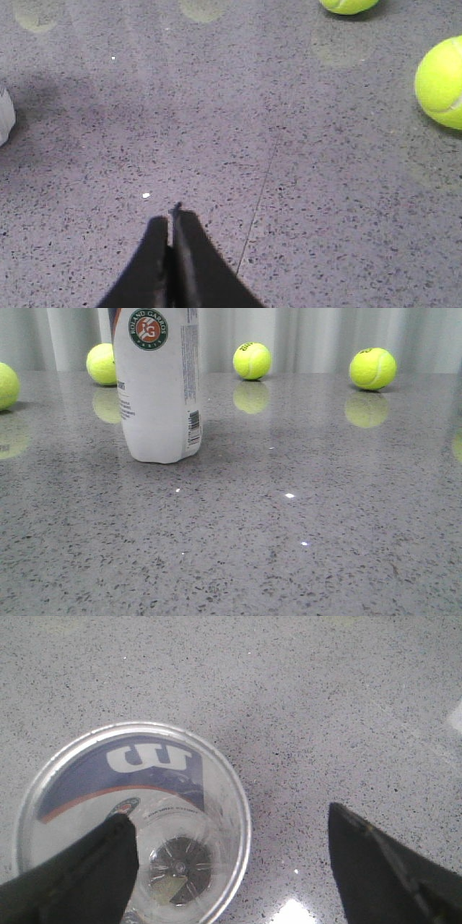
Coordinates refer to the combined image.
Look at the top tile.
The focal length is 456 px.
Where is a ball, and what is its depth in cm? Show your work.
Location: (443, 81)
Opposite edges: (440, 42), (440, 124)
Apparent span = 124 - 42 = 82 px
Real span ≈ 5.6 cm
Distance from the camera = focal length · real span / apparent span = 456 · 5.6 / 82 = 31.1 cm
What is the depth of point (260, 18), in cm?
48.5
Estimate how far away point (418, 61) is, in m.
0.388
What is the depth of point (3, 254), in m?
0.304
